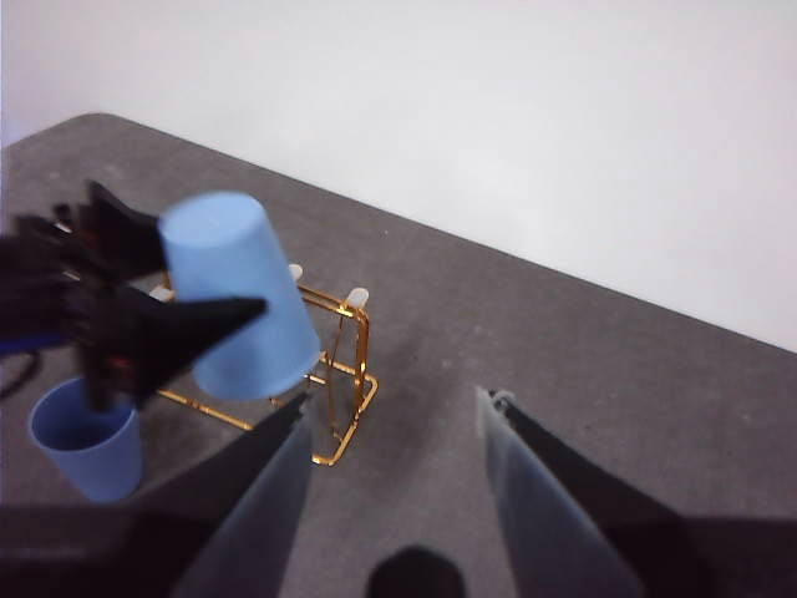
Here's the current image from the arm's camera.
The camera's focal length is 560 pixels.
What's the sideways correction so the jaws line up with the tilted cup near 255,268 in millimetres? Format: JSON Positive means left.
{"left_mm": 90}
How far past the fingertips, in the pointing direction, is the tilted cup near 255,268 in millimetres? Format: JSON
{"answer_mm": 202}
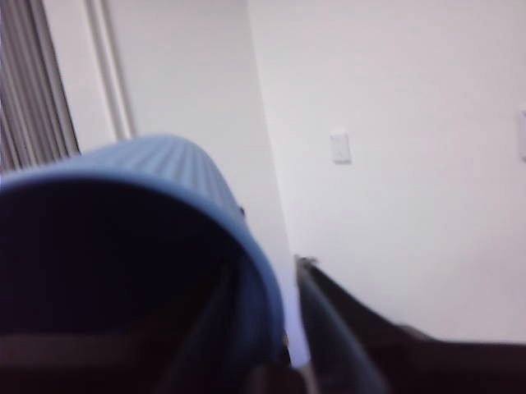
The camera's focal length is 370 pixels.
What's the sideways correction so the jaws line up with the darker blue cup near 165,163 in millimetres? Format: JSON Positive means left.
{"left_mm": 31}
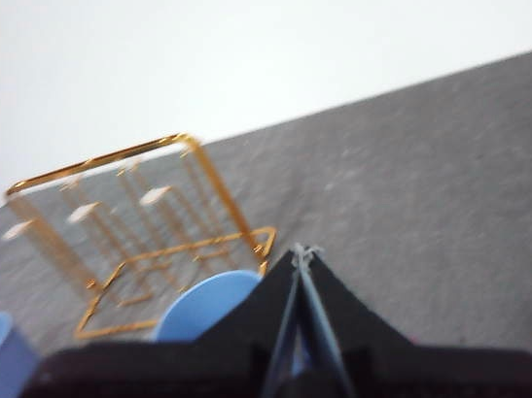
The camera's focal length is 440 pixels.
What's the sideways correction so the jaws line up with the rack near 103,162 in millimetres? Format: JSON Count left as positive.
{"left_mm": 191}
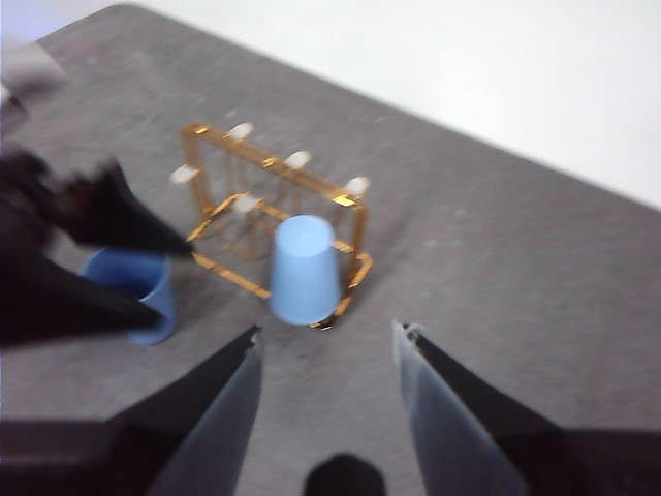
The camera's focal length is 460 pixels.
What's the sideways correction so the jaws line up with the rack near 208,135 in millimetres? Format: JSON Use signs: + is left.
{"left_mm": 142}
